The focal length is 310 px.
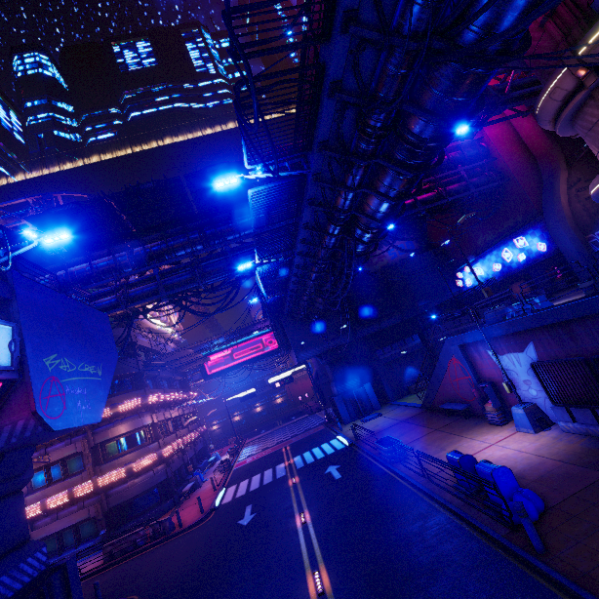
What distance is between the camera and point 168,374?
1464 inches

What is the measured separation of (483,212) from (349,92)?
87.7ft

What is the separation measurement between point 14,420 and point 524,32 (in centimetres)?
1749

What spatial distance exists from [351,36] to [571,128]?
1562 cm

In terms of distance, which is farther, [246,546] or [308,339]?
[308,339]

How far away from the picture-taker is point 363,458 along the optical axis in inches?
775

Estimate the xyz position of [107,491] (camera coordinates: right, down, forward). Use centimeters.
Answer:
(-1461, 1458, 2393)

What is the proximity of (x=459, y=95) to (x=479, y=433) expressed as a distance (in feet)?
49.6

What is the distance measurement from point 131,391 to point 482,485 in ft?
88.3

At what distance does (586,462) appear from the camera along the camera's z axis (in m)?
10.0

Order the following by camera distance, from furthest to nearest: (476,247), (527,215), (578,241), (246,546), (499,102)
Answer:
(476,247), (527,215), (578,241), (499,102), (246,546)

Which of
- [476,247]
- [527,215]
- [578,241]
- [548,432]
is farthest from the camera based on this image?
[476,247]

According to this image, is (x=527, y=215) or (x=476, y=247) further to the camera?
(x=476, y=247)

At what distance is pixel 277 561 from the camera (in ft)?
39.8

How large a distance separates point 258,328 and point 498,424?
39464 millimetres

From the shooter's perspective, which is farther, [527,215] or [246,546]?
[527,215]

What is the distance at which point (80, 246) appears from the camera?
20.5 metres

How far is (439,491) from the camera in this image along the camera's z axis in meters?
11.9

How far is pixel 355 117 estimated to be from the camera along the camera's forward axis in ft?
30.3

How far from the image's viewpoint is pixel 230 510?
20.1 meters

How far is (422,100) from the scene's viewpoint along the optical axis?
779 centimetres

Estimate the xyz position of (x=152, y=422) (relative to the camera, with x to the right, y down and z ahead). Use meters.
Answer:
(-12.98, 10.88, 27.68)

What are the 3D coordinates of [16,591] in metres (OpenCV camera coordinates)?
(-9.81, 10.09, 10.90)
